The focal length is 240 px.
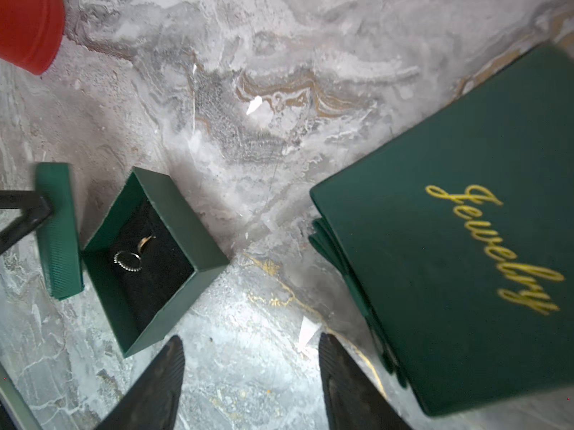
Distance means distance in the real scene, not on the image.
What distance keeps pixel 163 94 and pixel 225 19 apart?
0.070 meters

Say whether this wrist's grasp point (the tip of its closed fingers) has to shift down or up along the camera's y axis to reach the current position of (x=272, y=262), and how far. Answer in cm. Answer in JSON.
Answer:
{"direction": "up", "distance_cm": 2.3}

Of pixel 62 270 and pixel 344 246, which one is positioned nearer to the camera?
pixel 344 246

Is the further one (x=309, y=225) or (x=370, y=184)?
(x=309, y=225)

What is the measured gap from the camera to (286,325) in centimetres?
14.1

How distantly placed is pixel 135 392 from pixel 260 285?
3.53 inches

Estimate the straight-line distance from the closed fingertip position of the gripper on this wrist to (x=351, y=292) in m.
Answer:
0.043

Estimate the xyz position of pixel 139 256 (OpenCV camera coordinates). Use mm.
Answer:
(-107, 28, 160)

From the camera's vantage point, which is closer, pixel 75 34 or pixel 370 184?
pixel 370 184

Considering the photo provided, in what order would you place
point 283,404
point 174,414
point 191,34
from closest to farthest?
1. point 174,414
2. point 283,404
3. point 191,34

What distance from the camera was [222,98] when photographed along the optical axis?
163mm

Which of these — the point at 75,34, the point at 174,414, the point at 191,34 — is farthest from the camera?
the point at 75,34

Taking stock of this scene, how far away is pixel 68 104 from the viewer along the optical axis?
225 mm

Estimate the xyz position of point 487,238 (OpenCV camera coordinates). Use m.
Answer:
(0.063, 0.007, 0.086)

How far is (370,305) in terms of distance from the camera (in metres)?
0.096

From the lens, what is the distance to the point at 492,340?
84 millimetres

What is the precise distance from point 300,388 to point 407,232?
102 mm

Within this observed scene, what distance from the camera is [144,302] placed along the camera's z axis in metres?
0.157

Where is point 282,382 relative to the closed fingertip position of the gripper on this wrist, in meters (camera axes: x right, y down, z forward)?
(0.009, 0.040, 0.045)

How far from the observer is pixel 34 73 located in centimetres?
24.6

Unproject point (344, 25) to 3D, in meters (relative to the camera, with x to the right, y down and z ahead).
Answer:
(0.031, -0.099, 0.139)

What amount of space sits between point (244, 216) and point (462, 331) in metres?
0.113

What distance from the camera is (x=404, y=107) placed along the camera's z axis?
128 millimetres

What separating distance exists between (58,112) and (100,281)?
0.674ft

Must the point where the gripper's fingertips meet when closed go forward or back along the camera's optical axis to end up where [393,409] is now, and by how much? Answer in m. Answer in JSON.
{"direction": "back", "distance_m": 0.030}

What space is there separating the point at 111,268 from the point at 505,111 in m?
0.229

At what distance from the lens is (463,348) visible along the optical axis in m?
0.086
